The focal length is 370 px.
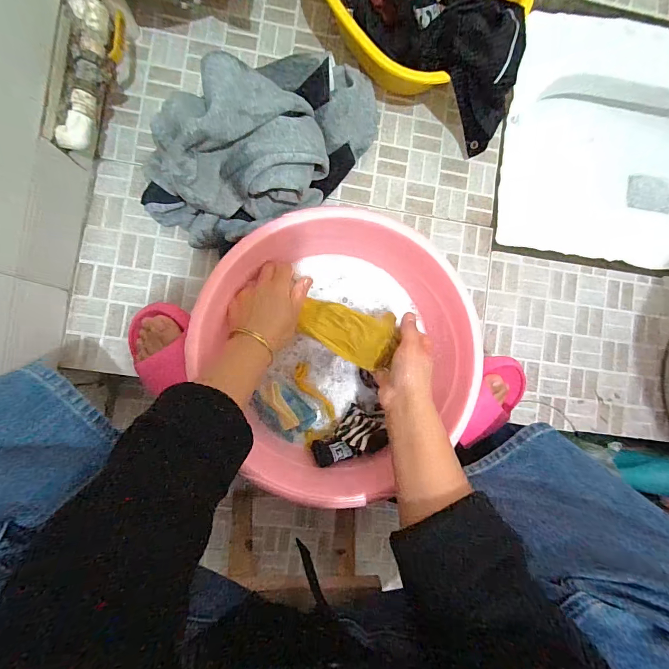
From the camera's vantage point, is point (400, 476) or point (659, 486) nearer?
point (400, 476)

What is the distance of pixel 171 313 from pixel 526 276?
524 millimetres

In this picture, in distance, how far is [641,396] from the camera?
0.59 m

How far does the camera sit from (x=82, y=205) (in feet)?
1.64

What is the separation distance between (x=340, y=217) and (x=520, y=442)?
34.5 cm

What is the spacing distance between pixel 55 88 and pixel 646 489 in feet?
3.24

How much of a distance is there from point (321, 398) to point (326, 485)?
0.419 ft

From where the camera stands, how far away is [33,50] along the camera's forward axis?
0.38 metres

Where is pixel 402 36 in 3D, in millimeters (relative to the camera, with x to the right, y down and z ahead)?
(87, -381, 473)

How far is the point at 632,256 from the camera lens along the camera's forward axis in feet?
2.20

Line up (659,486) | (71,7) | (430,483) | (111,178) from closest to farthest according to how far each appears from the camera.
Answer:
1. (430,483)
2. (71,7)
3. (111,178)
4. (659,486)

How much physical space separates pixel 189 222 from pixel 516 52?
46.9 centimetres

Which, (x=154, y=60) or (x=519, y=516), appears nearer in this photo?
(x=519, y=516)

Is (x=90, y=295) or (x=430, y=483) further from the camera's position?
(x=90, y=295)

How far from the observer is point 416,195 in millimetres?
572

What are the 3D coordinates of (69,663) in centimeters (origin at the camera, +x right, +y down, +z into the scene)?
(-15.9, 19.8, 22.3)

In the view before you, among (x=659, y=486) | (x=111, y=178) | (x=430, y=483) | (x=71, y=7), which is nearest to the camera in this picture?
(x=430, y=483)

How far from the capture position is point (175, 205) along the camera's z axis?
498 millimetres

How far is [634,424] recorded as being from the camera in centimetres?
58.7

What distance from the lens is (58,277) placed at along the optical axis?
48.7 cm

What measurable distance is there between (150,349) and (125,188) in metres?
0.24

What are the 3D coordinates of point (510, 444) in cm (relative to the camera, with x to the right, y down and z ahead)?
(21.1, 13.2, 44.5)

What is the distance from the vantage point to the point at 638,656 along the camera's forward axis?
9.63 inches
